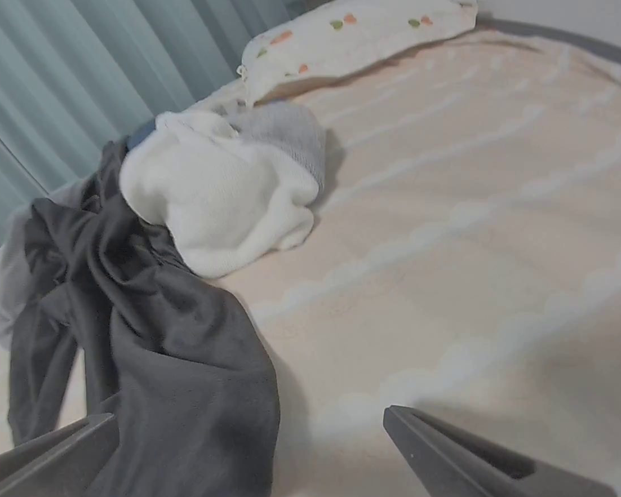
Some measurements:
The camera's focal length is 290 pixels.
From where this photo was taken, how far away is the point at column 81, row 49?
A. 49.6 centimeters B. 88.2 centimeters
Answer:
B. 88.2 centimeters
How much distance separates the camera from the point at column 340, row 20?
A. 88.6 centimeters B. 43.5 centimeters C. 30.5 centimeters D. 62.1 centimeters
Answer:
B. 43.5 centimeters
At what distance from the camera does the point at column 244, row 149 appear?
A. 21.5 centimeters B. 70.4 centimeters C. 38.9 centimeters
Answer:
A. 21.5 centimeters
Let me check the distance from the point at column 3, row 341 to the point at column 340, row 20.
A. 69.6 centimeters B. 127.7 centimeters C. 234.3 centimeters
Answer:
A. 69.6 centimeters
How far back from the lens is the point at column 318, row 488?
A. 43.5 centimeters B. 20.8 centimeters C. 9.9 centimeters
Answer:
C. 9.9 centimeters
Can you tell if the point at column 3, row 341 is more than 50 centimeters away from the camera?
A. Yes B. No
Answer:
B. No
